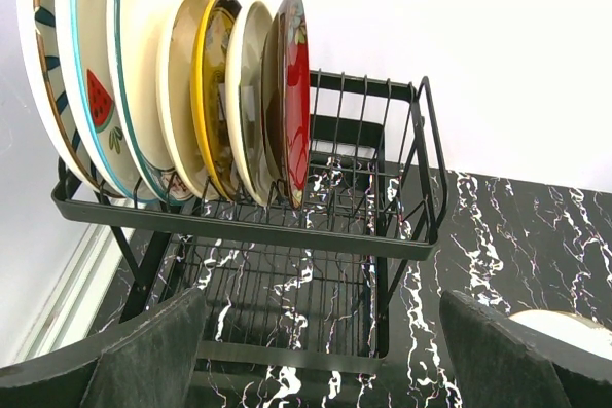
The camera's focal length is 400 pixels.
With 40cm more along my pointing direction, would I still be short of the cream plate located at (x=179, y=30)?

no

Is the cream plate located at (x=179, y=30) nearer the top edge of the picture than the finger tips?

yes

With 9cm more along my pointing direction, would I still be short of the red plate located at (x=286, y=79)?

yes

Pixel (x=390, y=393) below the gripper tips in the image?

yes

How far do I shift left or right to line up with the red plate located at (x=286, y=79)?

2.7cm left

